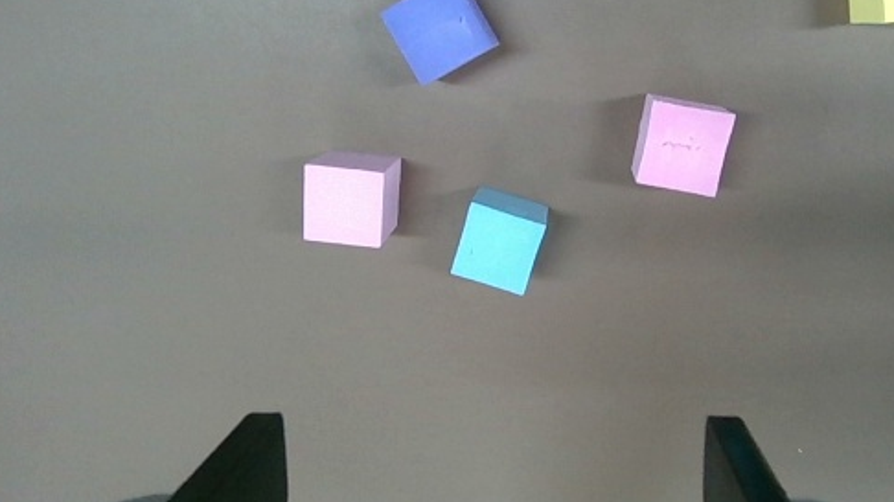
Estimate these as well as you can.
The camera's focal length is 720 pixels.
> With respect to the gripper, is the purple block at pixel (x=442, y=32) located on the left or on the right?
Left
> With respect to the gripper, is the small pink matte foam cube at pixel (x=683, y=142) located on the left or on the right?
Right
> Tell me whether the hand should shift up or down, as the wrist camera sees it, to point at the small pink matte foam cube at pixel (x=683, y=142).
Up
> vertical distance from gripper axis to the purple block at pixel (x=442, y=32) (gripper frame) in inches?
Up by 5.6 inches
> What forward distance along the gripper's axis separates the fingertips from the purple block at pixel (x=442, y=32) in inches?
14.2 inches
> Looking down the gripper's axis, how far ahead of the tips is the small pink matte foam cube at pixel (x=683, y=142) in inches?
14.4 inches
